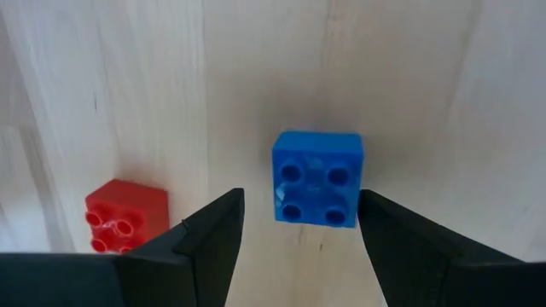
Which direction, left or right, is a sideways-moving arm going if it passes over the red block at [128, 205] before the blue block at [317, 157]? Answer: right
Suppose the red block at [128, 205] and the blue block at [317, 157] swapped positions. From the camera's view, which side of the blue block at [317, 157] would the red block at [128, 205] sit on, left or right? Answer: right
